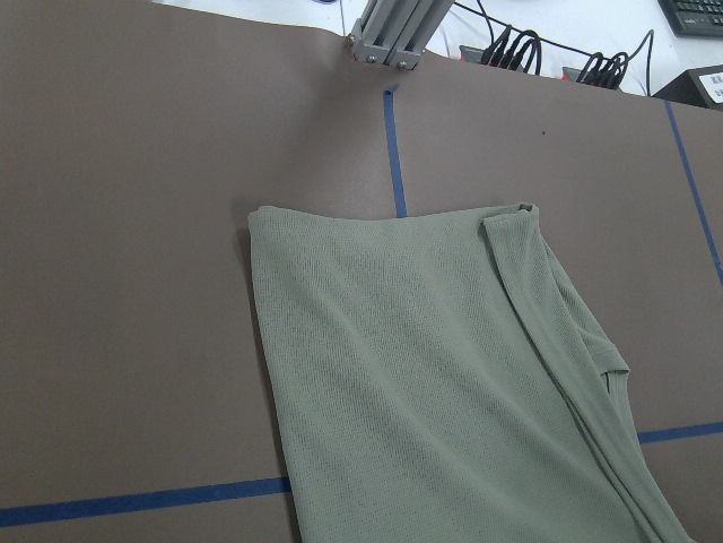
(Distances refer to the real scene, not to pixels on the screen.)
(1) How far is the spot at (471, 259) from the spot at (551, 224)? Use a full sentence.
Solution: A string stretched from the spot at (471, 259) to the spot at (551, 224) would measure 112 mm.
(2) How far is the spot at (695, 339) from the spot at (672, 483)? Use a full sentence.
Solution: A string stretched from the spot at (695, 339) to the spot at (672, 483) would measure 156 mm.
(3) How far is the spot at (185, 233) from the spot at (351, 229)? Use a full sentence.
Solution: A string stretched from the spot at (185, 233) to the spot at (351, 229) would measure 135 mm.
